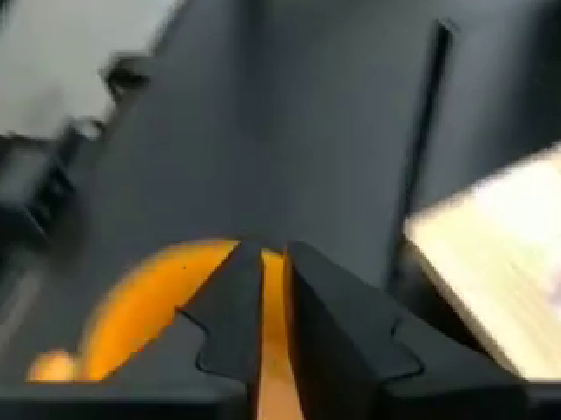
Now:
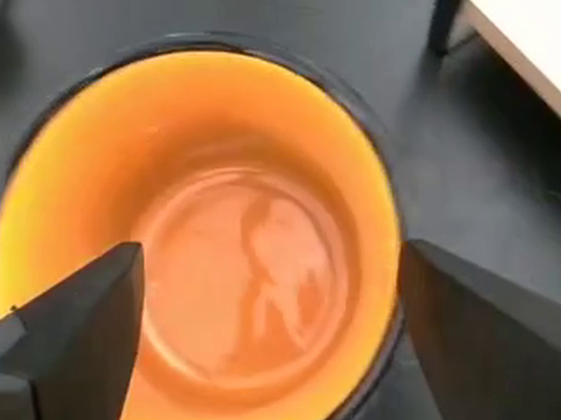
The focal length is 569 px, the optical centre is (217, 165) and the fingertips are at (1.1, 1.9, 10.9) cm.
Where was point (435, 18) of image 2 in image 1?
[390, 252]
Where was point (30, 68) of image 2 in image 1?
[89, 245]
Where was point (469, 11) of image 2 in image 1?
[416, 253]
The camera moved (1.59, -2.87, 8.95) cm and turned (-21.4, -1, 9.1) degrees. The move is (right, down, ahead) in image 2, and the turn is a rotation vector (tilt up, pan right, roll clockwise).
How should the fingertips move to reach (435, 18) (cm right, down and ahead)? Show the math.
In image 1: (390, 252)
Lens distortion: small
Corrected for the turn = (390, 252) rotated by (21.4, 1, -9.1) degrees = (400, 7)
Disparity in x = 400 - 435 = -35 px
Pixels from centre = 400 - 217 = 183 px
Depth = (focal length * move right - pixels from centre * move ahead) / disparity = (569 * 1.59 - 183 * 8.95) / (-35) = (904.71 - 1637.85) / (-35) = -733.14 / (-35) = 20.9 cm
Right of the camera = (x - centre x) * depth / focal length = (435 - 217) * 20.9 / 569 = 8.0 cm
Down from the camera = (y - centre y) * depth / focal length = (18 - 165) * 20.9 / 569 = -5.4 cm
Offset = (right, down, depth) - fingertips = (8.0, -5.4, 20.9) - (1.1, 1.9, 10.9) = (6.9, -7.3, 10.0) cm
Between the fingers? no
